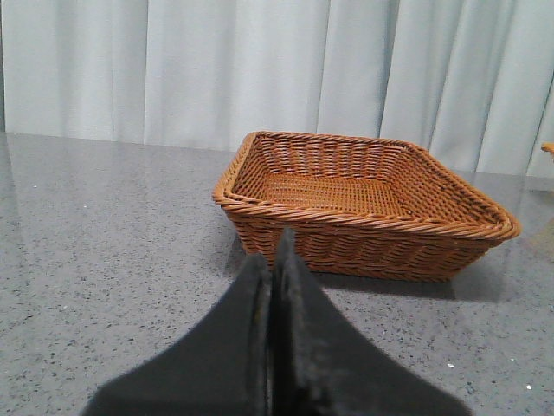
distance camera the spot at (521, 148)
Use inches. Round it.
31 in
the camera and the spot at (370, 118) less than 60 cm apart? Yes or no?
no
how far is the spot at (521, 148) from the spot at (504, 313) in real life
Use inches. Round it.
22 in
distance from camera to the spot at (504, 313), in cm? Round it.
33 cm
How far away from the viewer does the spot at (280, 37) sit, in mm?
730 mm
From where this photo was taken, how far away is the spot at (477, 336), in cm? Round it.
29 cm
